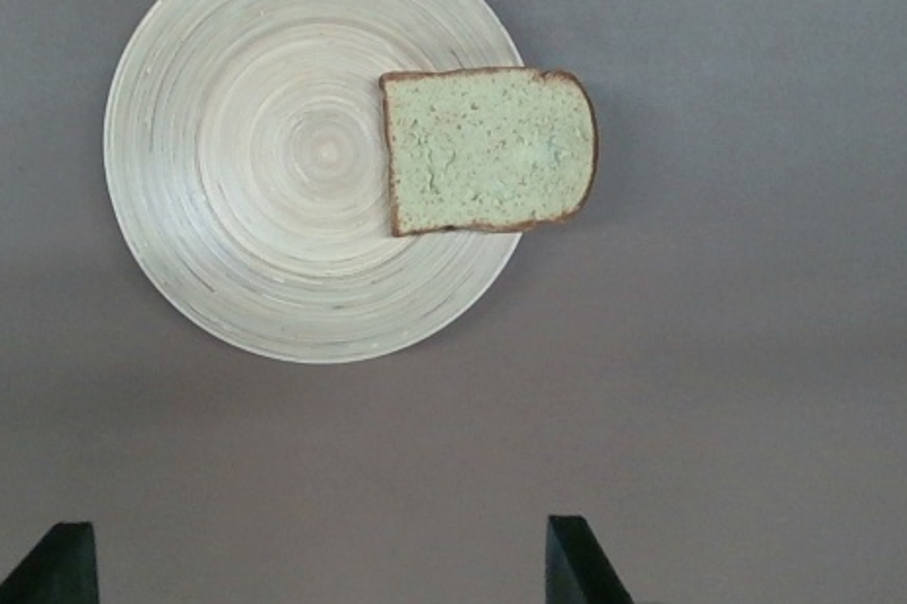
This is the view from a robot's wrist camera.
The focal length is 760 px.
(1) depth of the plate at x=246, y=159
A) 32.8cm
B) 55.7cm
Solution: B
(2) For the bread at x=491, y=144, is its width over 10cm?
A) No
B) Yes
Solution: B
